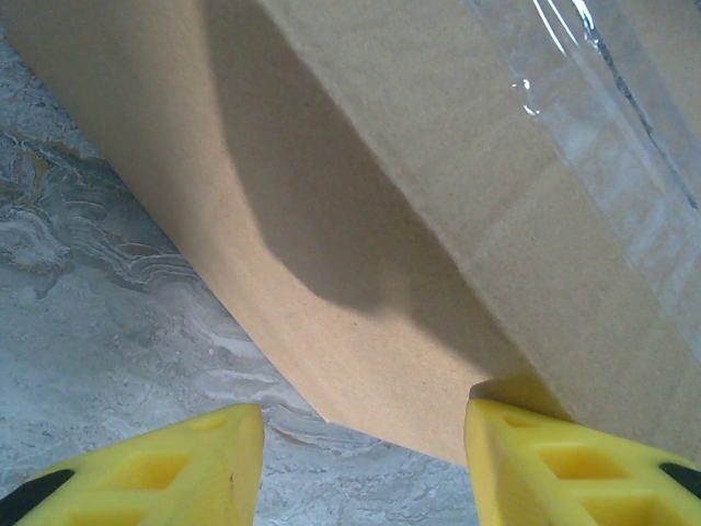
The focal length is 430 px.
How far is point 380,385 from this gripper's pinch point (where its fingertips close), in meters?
0.04

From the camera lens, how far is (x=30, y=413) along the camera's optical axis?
0.17 metres

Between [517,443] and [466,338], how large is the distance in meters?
0.02

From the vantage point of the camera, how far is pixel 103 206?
19.3 centimetres

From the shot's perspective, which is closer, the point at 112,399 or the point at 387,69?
the point at 387,69

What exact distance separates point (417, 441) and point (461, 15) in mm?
122

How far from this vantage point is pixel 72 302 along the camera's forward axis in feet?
0.59

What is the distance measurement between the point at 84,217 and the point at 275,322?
0.10 metres

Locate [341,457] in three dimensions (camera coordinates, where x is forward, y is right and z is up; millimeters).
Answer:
(224, -8, -101)

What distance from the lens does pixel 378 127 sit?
65mm

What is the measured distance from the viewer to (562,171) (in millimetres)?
83

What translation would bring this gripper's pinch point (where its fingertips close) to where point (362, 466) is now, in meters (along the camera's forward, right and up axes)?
(0.136, 0.002, -0.073)

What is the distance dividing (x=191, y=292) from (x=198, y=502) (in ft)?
0.51

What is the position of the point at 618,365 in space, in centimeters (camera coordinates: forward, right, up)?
(8.2, 5.1, -2.0)

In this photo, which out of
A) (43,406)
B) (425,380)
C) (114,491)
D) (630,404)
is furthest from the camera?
(43,406)

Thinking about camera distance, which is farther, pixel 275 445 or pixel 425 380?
pixel 275 445

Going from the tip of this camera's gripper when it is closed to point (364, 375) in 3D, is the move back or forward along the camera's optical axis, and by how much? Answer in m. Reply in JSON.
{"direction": "forward", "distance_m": 0.042}

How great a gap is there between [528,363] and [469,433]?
0.03m

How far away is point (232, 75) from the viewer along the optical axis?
7.8cm

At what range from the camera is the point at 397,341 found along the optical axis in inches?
4.04

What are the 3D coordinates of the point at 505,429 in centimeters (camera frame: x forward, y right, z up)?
(7.4, 2.6, -2.9)

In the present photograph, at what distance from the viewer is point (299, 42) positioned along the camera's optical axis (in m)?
0.06

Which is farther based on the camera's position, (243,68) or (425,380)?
(425,380)

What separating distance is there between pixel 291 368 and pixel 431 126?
0.15m

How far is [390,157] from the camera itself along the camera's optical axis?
2.59 inches

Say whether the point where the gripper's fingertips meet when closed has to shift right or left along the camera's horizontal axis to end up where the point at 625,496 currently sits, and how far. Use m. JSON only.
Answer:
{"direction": "right", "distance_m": 0.034}

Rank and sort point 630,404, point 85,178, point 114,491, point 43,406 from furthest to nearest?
point 85,178
point 43,406
point 630,404
point 114,491
